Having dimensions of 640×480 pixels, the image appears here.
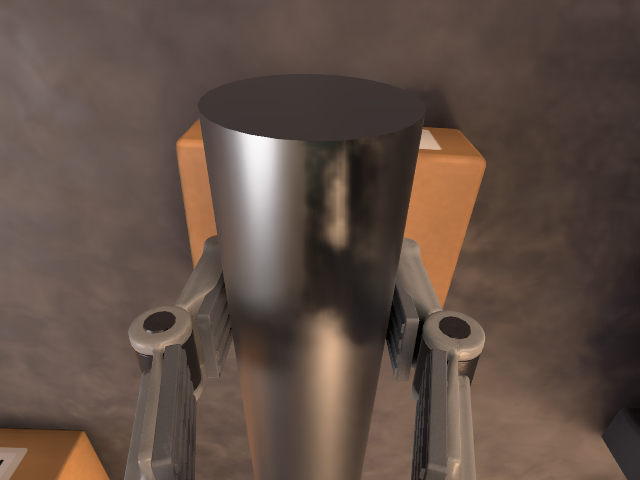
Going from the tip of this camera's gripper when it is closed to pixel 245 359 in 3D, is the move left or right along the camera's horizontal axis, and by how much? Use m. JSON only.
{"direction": "left", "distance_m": 0.019}

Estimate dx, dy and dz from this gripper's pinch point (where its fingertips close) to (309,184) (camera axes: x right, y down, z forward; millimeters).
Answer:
(1, -26, -62)

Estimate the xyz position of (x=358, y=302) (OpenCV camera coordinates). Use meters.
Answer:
(0.009, 0.015, 0.095)

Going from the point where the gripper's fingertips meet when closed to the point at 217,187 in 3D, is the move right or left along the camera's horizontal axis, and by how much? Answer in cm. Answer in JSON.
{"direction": "left", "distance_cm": 1.9}

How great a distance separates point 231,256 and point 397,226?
3.9 cm

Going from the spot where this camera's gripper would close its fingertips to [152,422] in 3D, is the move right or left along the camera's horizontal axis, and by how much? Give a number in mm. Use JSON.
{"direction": "left", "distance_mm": 29}

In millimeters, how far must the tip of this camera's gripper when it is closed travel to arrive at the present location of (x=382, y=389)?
338

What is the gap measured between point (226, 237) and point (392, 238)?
3.8 cm

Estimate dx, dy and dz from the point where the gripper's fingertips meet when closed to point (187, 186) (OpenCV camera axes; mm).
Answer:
(-76, -47, 101)

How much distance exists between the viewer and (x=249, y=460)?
51.4cm

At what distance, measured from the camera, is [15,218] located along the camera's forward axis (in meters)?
0.321

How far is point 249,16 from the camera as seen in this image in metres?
0.240

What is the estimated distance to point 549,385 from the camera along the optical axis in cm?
42.3

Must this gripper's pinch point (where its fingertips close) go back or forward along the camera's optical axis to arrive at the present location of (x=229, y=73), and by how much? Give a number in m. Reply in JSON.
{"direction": "forward", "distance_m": 0.122}

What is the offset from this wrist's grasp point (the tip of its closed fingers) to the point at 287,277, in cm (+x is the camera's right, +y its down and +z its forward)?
(-0.4, -0.7, -4.8)

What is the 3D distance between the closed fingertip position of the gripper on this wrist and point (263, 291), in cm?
4.5

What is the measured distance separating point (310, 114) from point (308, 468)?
11.8cm

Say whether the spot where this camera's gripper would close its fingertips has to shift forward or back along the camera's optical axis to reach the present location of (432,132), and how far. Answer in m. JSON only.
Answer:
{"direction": "forward", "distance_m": 0.125}

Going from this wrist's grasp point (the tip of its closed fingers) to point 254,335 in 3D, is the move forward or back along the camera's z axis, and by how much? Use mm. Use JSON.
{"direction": "back", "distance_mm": 32}

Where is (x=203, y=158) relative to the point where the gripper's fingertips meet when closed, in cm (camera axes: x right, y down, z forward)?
(-6.4, -6.2, 9.1)
